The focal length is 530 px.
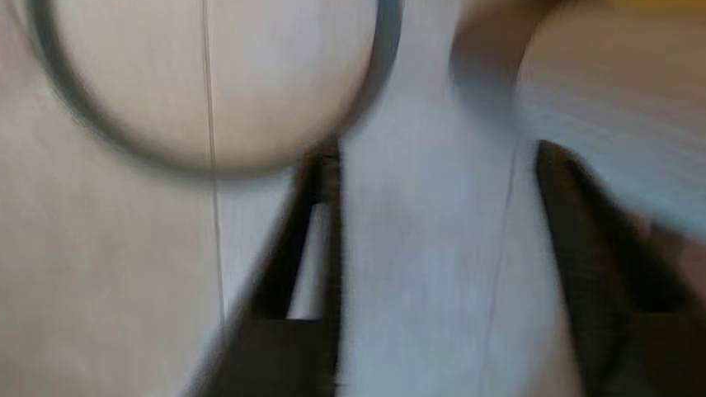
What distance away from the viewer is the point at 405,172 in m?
0.517

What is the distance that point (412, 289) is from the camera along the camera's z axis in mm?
574

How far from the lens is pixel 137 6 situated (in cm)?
36.3

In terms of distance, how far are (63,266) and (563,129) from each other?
0.381 m

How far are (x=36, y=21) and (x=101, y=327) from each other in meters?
0.237

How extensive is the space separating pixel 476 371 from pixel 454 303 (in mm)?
121

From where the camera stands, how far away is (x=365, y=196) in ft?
1.654

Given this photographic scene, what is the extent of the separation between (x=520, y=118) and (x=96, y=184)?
325mm

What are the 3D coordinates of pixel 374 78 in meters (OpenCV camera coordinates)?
(0.018, -0.103, 0.453)

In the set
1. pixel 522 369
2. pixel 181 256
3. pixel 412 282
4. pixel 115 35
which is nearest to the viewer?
pixel 115 35

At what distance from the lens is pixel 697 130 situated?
27.1 cm

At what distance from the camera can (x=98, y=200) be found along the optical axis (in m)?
0.404

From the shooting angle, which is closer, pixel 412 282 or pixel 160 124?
pixel 160 124

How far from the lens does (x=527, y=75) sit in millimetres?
377

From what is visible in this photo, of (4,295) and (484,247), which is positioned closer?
(4,295)

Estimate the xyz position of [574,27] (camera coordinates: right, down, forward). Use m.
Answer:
(0.149, -0.116, 0.340)

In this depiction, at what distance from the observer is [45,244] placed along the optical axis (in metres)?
0.400
